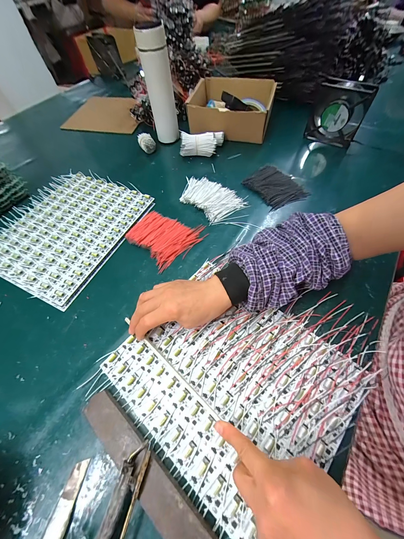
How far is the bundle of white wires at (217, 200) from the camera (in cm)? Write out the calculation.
Edge pixels: (186, 177), (234, 212)
True span ≈ 13.7 cm
Apparent span = √((234 - 186)² + (212 - 177)²) = 59 px
Focal length ≈ 210 px
Distance = focal length × true span / apparent span = 210 × 13.7 / 59 = 48.8 cm
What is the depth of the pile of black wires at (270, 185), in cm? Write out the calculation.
Edge pixels: (242, 182), (307, 195)
True span ≈ 15.3 cm
Apparent span = √((307 - 242)² + (195 - 182)²) = 66 px
Distance = focal length × true span / apparent span = 210 × 15.3 / 66 = 48.7 cm
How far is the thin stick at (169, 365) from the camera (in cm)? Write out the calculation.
Edge pixels: (124, 317), (219, 420)
True span ≈ 20.1 cm
Apparent span = √((219 - 124)² + (420 - 317)²) = 140 px
Distance = focal length × true span / apparent span = 210 × 20.1 / 140 = 30.1 cm
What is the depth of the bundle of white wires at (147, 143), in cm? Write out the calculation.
Edge pixels: (140, 133), (153, 153)
True span ≈ 6.7 cm
Apparent span = √((153 - 140)² + (153 - 133)²) = 24 px
Distance = focal length × true span / apparent span = 210 × 6.7 / 24 = 58.6 cm
